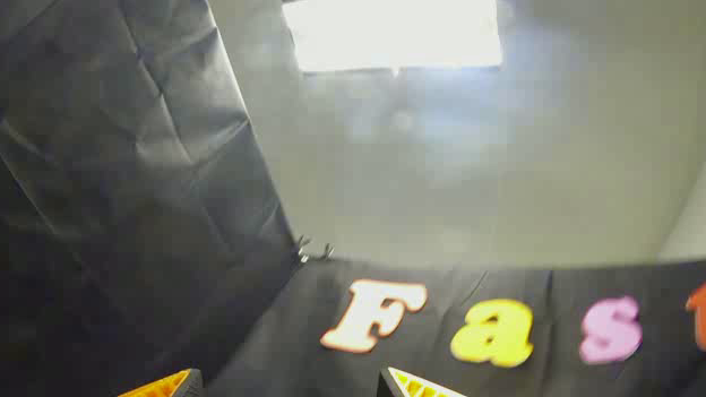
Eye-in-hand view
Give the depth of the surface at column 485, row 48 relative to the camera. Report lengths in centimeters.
around 63.0 cm
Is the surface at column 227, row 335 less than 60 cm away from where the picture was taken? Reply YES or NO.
NO
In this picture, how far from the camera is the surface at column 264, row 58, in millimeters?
around 781 mm
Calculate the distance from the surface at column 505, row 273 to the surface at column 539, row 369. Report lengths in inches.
around 12.0 in
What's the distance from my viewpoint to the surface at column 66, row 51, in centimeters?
around 42.4 cm
